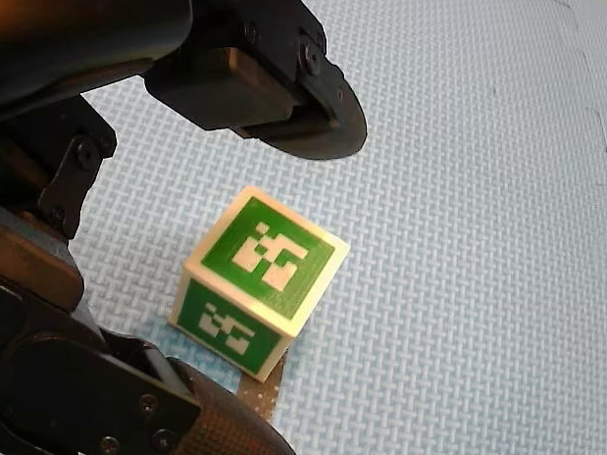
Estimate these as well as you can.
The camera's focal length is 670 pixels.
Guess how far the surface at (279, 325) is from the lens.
Somewhere near 14.3 centimeters.

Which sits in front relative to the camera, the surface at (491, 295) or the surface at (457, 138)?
Going with the surface at (491, 295).

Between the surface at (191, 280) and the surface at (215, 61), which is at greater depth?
I'd go with the surface at (191, 280).

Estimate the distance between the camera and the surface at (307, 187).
Looks like 22.8 centimeters.

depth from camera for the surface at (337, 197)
Estimated at 22.9 centimeters.

